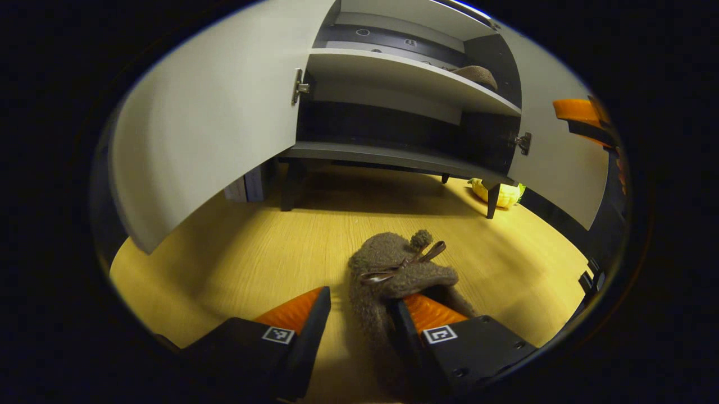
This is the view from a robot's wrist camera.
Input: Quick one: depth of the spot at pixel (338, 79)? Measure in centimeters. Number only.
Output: 35.5
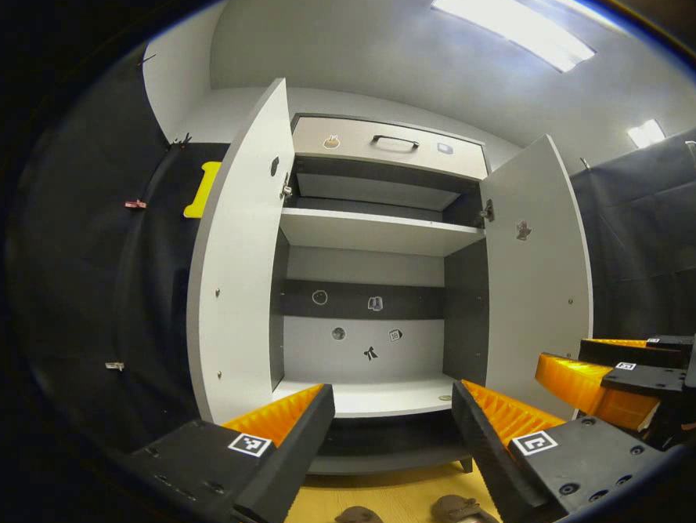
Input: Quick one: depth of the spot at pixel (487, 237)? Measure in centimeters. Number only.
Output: 51.3
